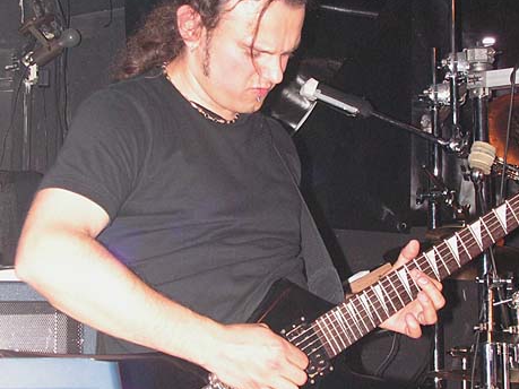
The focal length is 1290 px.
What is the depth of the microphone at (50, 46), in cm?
355.0
